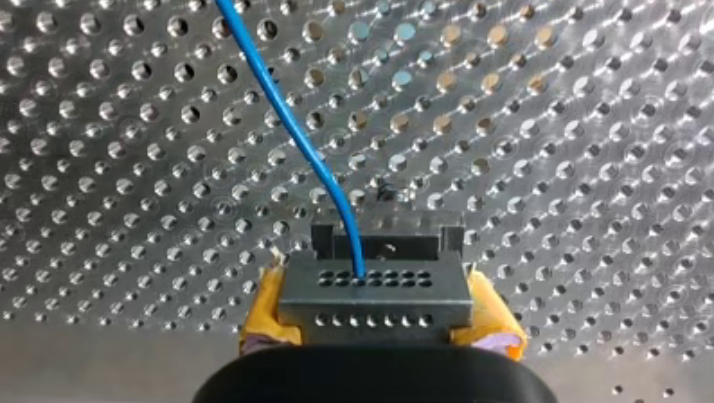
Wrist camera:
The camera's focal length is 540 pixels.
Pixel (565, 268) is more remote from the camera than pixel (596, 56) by 51 mm.
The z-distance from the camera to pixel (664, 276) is 286 mm.
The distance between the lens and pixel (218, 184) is 281 mm.
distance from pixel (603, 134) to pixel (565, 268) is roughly 76 mm
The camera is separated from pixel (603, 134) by 251 mm.
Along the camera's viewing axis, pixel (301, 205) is 283 mm out.
